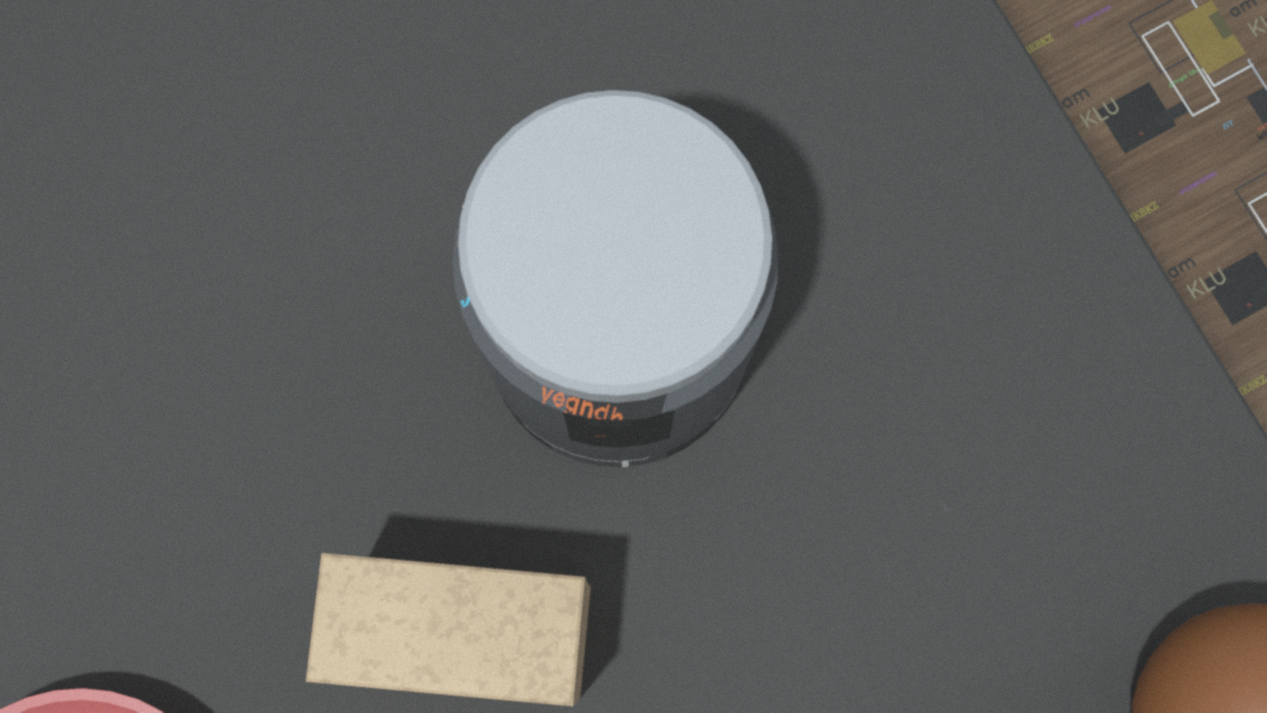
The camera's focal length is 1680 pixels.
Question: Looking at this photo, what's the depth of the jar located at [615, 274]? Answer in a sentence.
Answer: I'd estimate 38.0 cm.

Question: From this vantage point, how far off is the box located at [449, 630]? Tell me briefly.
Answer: Looks like 42.3 cm.

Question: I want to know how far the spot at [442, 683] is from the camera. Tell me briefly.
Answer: Depth: 42.1 cm.

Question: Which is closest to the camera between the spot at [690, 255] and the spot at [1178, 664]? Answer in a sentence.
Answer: The spot at [690, 255] is closer to the camera.

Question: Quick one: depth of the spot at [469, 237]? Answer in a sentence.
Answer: Its depth is about 38.2 cm.

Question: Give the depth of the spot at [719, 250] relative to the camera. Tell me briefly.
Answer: Estimated at 38.1 cm.

